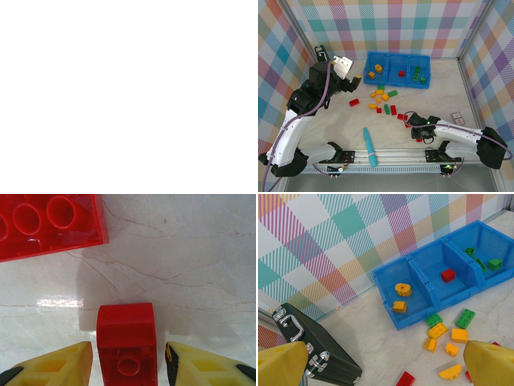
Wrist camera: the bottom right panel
Q1. What is the lateral distance, with direction, from the gripper tips to the blue bin at pixel x=411, y=321 in mm? No need to be exact. Number only. Count left as positive.
A1. -94

Q2. Approach-axis distance from fingertips to the blue bin at pixel x=411, y=321, please. I need it in mm. No need to be exact. Number only.
A2. 355

